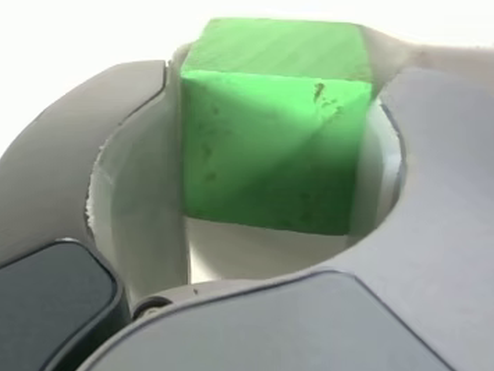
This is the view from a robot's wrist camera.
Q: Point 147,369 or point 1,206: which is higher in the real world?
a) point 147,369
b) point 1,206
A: a
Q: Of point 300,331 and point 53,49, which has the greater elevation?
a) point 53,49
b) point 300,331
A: b
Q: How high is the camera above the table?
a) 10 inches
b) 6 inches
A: b
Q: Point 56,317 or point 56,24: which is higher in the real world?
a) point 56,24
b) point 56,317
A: b
